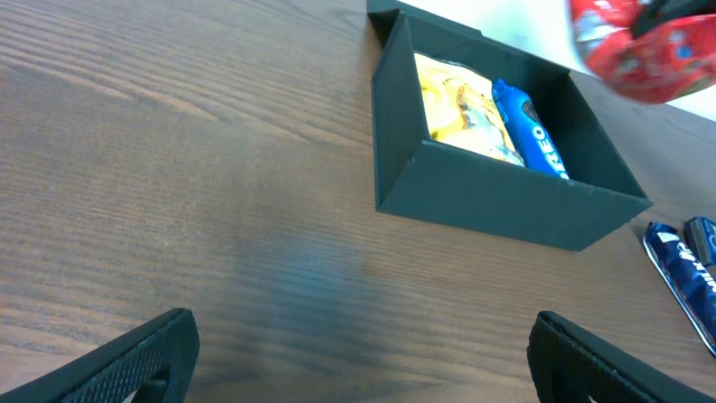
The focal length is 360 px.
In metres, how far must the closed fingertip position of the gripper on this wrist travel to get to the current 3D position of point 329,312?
0.135

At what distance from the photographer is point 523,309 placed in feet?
0.905

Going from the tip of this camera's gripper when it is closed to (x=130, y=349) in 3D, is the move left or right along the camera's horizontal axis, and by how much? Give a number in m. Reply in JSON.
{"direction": "left", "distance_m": 0.044}

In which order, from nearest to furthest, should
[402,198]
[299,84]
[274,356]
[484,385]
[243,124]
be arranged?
[274,356] < [484,385] < [402,198] < [243,124] < [299,84]

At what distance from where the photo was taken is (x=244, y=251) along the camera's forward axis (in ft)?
0.755

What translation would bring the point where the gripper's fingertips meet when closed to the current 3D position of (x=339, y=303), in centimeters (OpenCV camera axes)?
(-1.3, 3.0, 13.5)

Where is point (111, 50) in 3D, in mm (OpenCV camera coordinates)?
(-207, -125, 297)

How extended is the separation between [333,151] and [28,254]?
207 millimetres

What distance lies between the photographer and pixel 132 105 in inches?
10.62

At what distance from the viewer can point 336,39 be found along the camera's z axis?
42.8 centimetres

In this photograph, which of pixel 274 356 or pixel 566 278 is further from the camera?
pixel 566 278

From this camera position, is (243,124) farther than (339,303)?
Yes

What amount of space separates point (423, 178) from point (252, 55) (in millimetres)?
222

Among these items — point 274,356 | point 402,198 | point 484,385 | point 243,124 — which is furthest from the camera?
point 243,124

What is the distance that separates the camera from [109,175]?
230 millimetres

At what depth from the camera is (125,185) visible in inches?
9.05

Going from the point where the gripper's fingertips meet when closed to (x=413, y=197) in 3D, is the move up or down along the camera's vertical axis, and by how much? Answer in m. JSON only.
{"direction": "up", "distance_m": 0.037}

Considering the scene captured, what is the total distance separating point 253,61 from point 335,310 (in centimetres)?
25.5

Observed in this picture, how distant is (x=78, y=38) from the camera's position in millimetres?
293

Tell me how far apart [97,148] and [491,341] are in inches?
11.67

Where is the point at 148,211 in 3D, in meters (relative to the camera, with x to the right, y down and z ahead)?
(-0.133, 0.005, 0.225)

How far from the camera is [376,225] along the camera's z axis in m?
0.278

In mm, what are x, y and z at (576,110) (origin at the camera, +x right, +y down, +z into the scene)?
(217, -93, 363)

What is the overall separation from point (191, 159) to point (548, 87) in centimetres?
37.0

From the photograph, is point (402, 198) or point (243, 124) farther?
point (243, 124)

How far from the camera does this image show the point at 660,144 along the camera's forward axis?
56.6 cm

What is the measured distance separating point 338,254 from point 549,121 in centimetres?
29.2
